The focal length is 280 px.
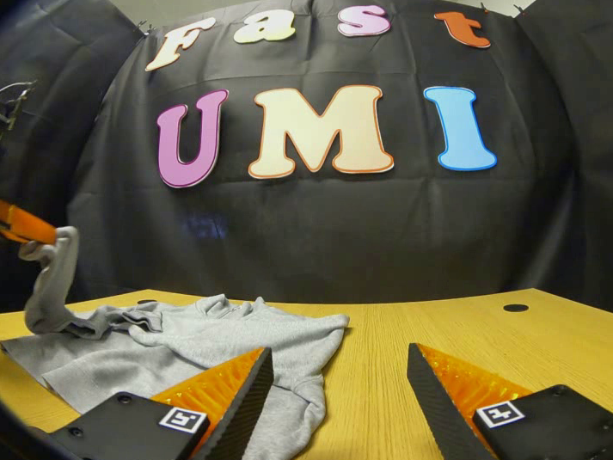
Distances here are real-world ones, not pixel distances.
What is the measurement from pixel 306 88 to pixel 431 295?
27.83 inches

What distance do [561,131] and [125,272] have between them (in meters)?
1.498

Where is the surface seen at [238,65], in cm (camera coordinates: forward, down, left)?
(72.0, -58.9, 23.8)

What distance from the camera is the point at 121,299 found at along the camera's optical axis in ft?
2.049

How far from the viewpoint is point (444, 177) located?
0.597 meters

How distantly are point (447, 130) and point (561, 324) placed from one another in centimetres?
57.4

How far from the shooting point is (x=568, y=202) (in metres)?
0.514

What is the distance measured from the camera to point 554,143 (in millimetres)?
518

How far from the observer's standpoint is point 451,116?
1.945 feet

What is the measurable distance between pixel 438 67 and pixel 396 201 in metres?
0.489

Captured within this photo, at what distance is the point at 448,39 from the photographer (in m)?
0.591

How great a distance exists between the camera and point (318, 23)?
2.286 ft

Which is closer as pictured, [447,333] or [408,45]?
[447,333]

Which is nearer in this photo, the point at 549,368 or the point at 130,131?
the point at 549,368

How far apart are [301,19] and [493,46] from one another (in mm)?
680

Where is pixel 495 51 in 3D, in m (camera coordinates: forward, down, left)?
(0.549, -0.671, -0.588)

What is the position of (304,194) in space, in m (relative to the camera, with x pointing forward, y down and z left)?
(0.668, -0.097, 0.005)

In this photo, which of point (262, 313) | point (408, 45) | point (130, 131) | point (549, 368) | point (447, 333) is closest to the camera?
point (549, 368)

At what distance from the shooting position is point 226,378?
0.343 ft

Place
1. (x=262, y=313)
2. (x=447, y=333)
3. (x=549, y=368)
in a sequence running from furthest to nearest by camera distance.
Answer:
(x=262, y=313)
(x=447, y=333)
(x=549, y=368)

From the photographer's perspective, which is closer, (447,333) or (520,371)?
(520,371)

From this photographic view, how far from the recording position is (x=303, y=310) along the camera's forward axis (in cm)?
60.2

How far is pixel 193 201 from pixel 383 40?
2.613 ft
